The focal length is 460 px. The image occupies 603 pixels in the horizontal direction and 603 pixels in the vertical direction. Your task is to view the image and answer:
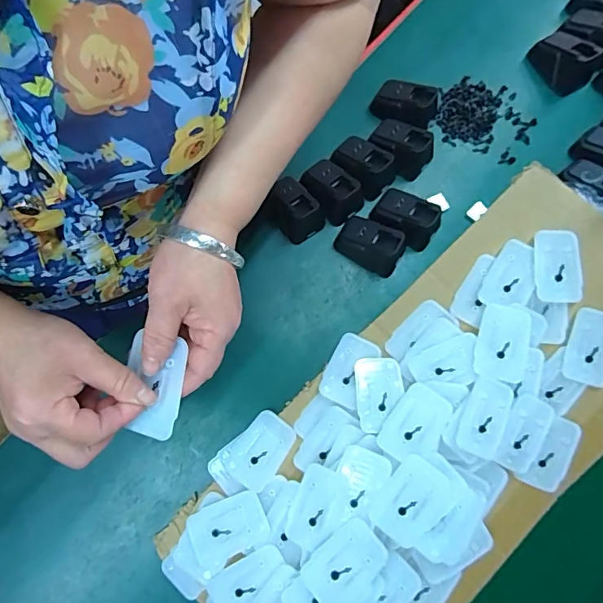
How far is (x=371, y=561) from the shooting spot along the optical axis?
389mm

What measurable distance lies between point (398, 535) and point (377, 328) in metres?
0.189

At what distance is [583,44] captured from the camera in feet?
1.723

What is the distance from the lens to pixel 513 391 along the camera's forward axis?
17.44 inches

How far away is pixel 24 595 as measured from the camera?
403 mm

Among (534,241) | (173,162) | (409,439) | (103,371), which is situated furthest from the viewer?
(534,241)

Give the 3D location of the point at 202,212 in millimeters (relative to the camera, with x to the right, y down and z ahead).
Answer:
(-64, -57, 285)

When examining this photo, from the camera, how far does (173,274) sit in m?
0.276

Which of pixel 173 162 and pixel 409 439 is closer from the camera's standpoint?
pixel 173 162

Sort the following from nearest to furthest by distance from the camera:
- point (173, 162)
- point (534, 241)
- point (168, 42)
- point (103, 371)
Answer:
point (168, 42)
point (173, 162)
point (103, 371)
point (534, 241)

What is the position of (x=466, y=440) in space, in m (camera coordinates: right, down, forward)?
(0.143, 0.124, 0.426)

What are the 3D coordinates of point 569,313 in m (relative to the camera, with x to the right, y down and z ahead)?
(0.251, 0.011, 0.467)

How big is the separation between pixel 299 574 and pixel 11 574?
0.274 meters

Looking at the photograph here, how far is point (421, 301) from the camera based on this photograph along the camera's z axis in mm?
478

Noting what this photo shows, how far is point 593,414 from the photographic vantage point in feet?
1.529

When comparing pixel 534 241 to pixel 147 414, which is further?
pixel 534 241

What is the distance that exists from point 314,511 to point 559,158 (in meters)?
0.455

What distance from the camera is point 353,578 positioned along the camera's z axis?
0.382 m

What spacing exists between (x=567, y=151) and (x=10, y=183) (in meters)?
0.556

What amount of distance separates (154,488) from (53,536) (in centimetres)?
10.7

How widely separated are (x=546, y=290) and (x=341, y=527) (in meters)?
0.290

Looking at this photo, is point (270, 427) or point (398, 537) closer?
point (398, 537)

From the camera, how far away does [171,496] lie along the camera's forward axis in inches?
17.11
